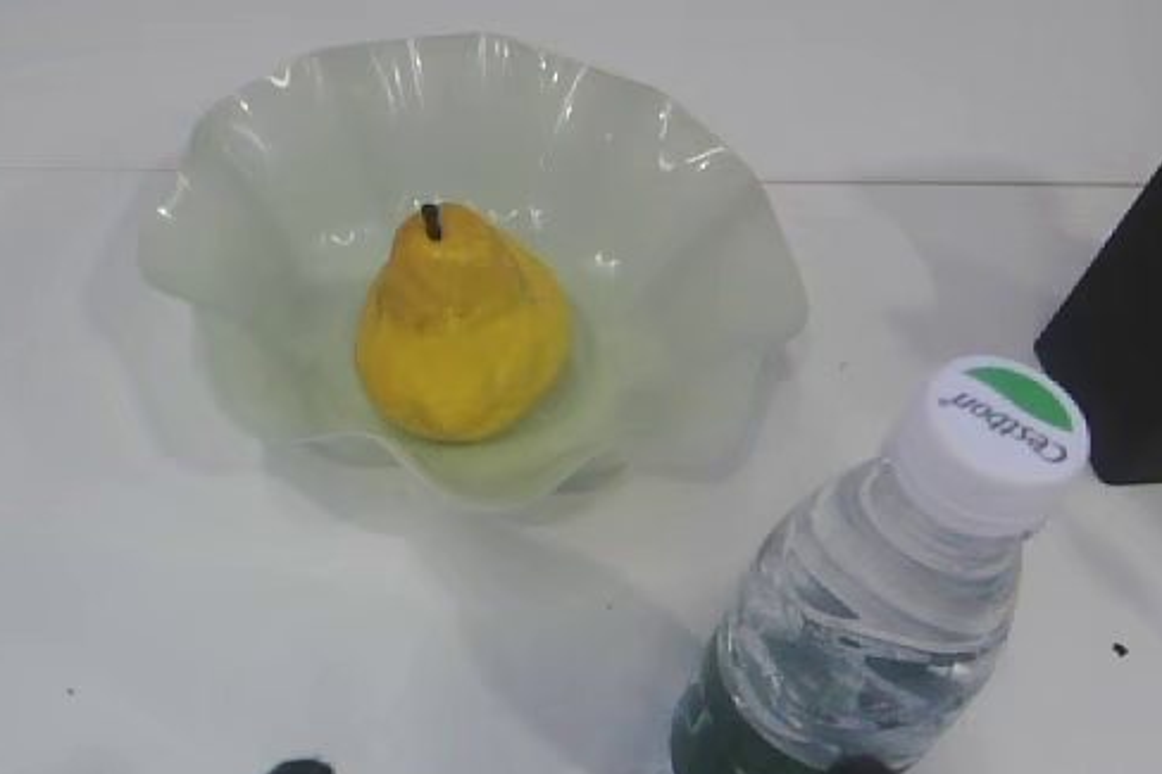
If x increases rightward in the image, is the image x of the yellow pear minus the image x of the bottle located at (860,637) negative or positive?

Negative

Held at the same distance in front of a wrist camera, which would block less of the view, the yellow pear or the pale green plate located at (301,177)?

The yellow pear

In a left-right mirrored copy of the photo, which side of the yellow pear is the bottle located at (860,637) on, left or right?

Left

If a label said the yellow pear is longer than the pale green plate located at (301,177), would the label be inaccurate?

Yes

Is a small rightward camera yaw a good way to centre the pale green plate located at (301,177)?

No

